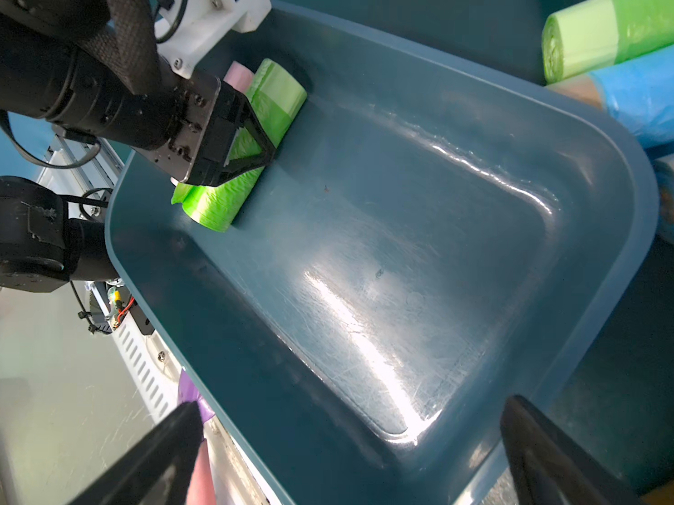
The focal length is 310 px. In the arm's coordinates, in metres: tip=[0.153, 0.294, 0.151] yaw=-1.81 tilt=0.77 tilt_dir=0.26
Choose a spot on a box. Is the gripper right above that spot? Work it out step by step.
Box: pixel (639, 188)
Spot straight below the gripper: (427, 364)
Gap right in the image: about 0.103 m
Gap up in the image: about 0.082 m
Image right, in the arm's axes = (cos(yaw), sin(yaw)) = (cos(-1.81), sin(-1.81)) = (-0.237, -0.972)
Image up, in the arm's axes = (-sin(yaw), cos(yaw)) = (0.972, -0.237)
Move = gap right * image right + gap up * image up = 0.103 * (-0.237, -0.972) + 0.082 * (0.972, -0.237) = (0.055, -0.120) m
Goal = tip + move = (0.153, 0.294) + (0.055, -0.120) = (0.208, 0.174) m
Length of the move = sqrt(0.055^2 + (-0.120)^2) = 0.132 m
Lined up (within 0.02 m)? 0.132 >= 0.02, so no
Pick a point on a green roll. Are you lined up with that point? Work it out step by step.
Green roll: pixel (214, 203)
Spot straight below the gripper: (427, 364)
Gap right in the image: about -0.166 m
Gap up in the image: about 0.121 m
Image right, in the arm's axes = (cos(yaw), sin(yaw)) = (cos(-1.81), sin(-1.81)) = (-0.237, -0.972)
Image up, in the arm's axes = (-sin(yaw), cos(yaw)) = (0.972, -0.237)
Move = gap right * image right + gap up * image up = -0.166 * (-0.237, -0.972) + 0.121 * (0.972, -0.237) = (0.157, 0.133) m
Goal = tip + move = (0.153, 0.294) + (0.157, 0.133) = (0.310, 0.427) m
Length of the move = sqrt(0.157^2 + 0.133^2) = 0.206 m
Lined up (within 0.02 m)? 0.206 >= 0.02, so no
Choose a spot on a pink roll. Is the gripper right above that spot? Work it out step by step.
Pink roll: pixel (238, 72)
Spot straight below the gripper: (427, 364)
Gap right in the image: about -0.153 m
Gap up in the image: about 0.240 m
Image right, in the arm's axes = (cos(yaw), sin(yaw)) = (cos(-1.81), sin(-1.81)) = (-0.237, -0.972)
Image up, in the arm's axes = (-sin(yaw), cos(yaw)) = (0.972, -0.237)
Move = gap right * image right + gap up * image up = -0.153 * (-0.237, -0.972) + 0.240 * (0.972, -0.237) = (0.270, 0.092) m
Goal = tip + move = (0.153, 0.294) + (0.270, 0.092) = (0.423, 0.386) m
Length of the move = sqrt(0.270^2 + 0.092^2) = 0.285 m
Lined up (within 0.02 m)? 0.285 >= 0.02, so no
